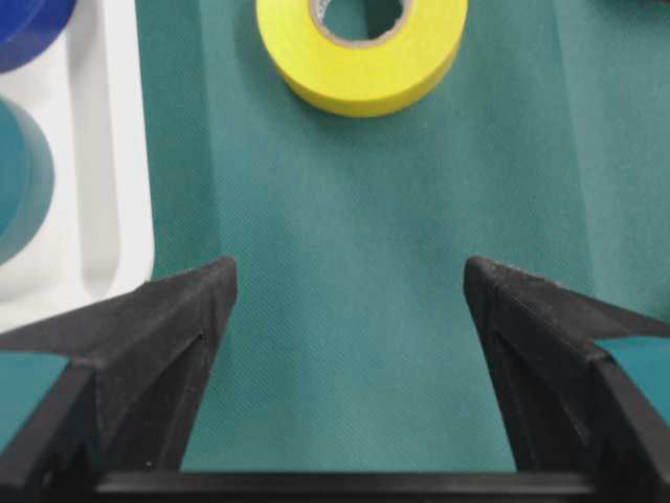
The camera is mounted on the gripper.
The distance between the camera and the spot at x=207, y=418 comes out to 24 centimetres.
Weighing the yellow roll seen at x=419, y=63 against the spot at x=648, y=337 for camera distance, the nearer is the spot at x=648, y=337.
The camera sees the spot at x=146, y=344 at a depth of 10 centimetres.
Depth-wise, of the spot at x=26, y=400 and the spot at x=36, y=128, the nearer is the spot at x=26, y=400.
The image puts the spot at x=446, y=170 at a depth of 24 centimetres.
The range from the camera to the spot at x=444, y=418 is 23 centimetres.
